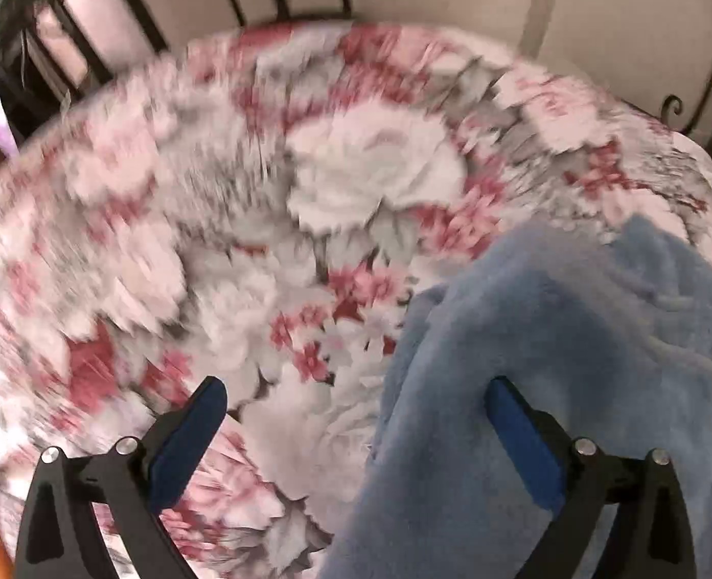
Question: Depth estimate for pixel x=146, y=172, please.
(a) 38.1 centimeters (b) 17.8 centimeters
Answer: b

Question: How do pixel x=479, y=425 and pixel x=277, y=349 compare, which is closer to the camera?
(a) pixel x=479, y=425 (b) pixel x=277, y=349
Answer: a

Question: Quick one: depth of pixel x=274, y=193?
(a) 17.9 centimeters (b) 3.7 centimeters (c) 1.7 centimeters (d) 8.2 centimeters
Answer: a

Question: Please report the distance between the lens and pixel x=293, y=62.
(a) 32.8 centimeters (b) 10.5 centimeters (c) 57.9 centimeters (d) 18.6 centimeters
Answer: d

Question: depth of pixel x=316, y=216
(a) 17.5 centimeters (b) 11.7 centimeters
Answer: a

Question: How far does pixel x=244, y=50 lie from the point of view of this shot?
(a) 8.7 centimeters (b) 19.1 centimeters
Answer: b

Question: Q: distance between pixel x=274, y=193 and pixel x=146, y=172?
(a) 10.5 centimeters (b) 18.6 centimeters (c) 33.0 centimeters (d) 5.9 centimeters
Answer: a

